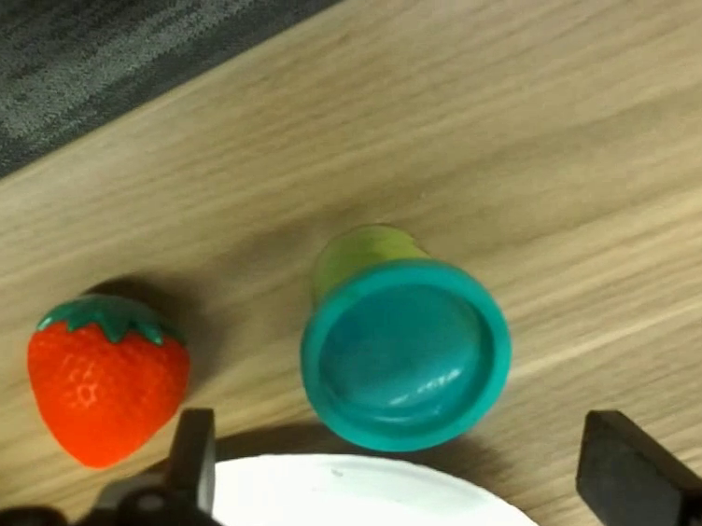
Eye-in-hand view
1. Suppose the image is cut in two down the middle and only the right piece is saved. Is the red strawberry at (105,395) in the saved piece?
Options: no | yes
no
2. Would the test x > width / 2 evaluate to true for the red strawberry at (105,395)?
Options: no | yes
no
